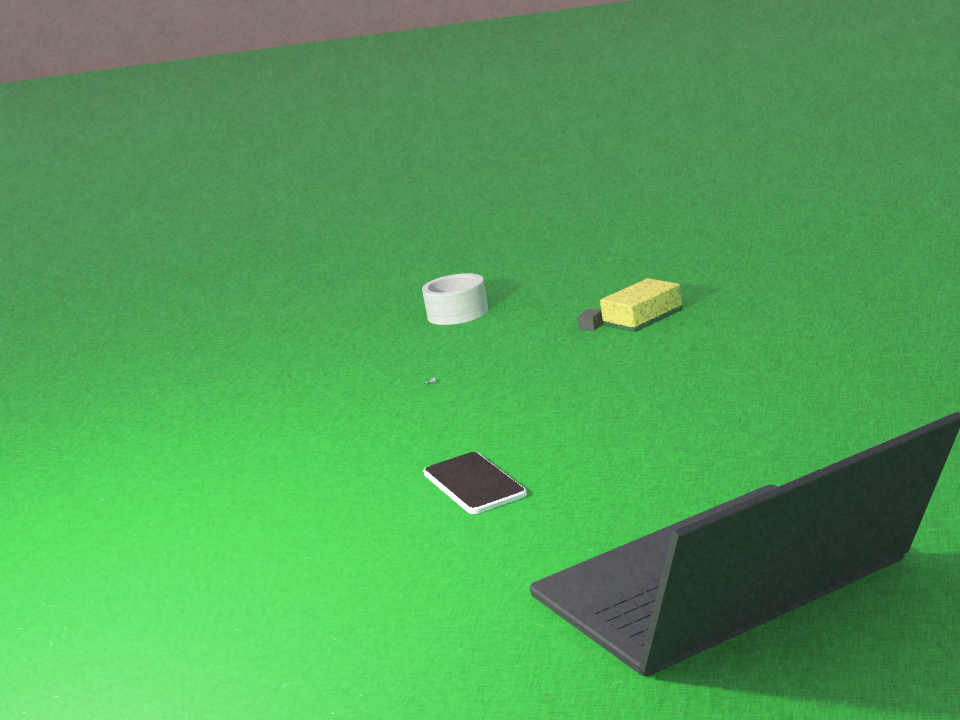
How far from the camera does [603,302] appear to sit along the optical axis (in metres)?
2.213

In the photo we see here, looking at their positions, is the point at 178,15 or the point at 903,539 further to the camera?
the point at 178,15

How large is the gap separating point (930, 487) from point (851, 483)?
12.5 cm

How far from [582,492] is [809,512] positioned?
17.49 inches

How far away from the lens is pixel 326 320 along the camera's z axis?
246.6 cm

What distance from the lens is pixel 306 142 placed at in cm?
379.5

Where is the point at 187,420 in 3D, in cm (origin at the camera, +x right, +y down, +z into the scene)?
(-39.8, 8.2, 215.3)

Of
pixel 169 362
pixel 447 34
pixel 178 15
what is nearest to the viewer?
pixel 169 362

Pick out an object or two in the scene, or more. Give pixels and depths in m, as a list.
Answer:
- block (590,320): 2.215 m

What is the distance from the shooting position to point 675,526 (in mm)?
1600

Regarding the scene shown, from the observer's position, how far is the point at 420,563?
1643mm

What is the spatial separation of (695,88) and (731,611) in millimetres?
2428

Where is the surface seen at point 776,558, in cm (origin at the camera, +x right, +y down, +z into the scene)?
(25.3, 17.0, 135.0)

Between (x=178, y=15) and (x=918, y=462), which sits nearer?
(x=918, y=462)

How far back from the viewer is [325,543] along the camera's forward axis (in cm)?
172.5

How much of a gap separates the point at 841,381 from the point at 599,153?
1379 mm

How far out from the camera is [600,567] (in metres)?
1.545

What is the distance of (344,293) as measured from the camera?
8.480 feet
